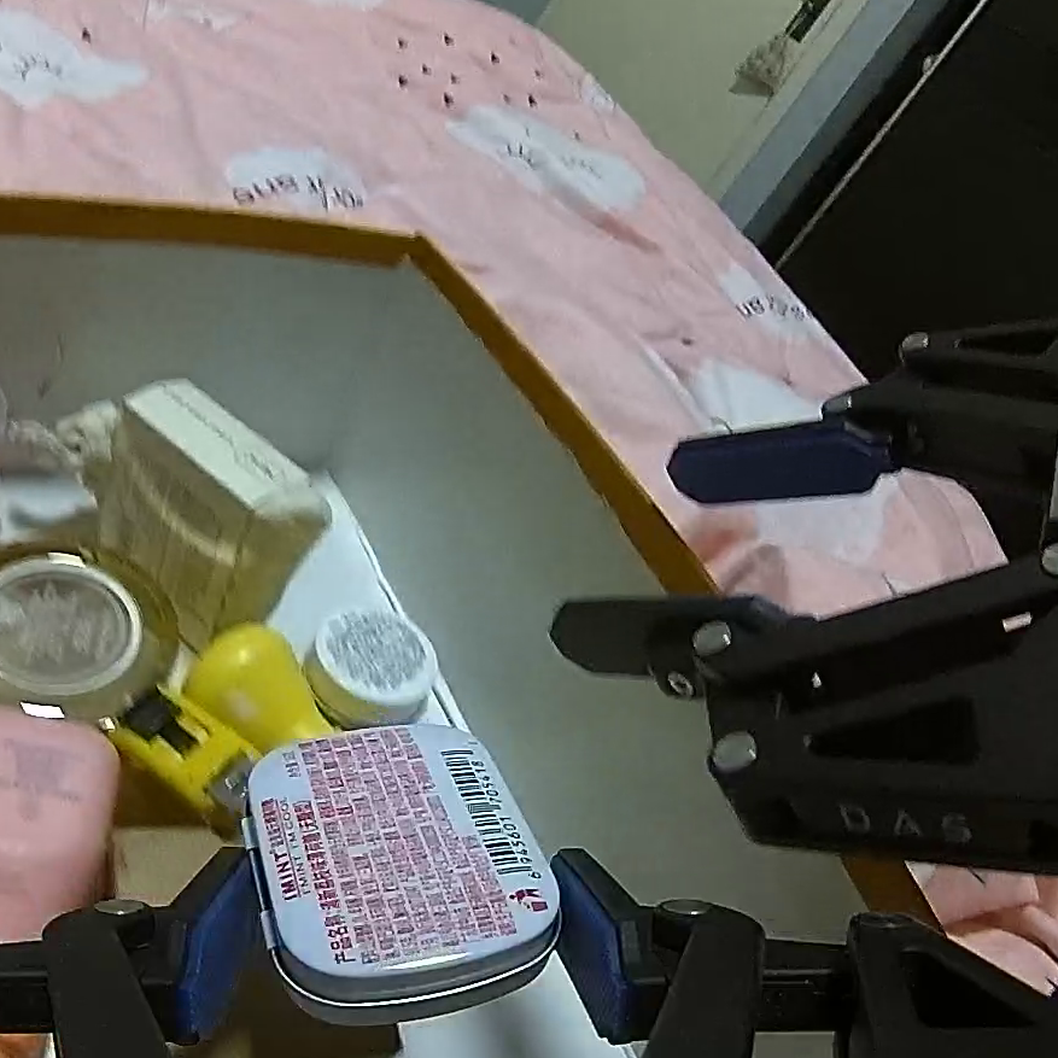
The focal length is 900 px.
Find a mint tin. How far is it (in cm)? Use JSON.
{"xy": [408, 857], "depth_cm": 13.6}
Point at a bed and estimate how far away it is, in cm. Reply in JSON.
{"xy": [22, 69], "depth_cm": 50.9}
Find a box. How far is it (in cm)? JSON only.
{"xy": [118, 218], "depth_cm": 24.9}
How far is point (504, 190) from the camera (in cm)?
70.3
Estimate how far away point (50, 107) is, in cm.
47.8
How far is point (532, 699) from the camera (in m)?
0.281
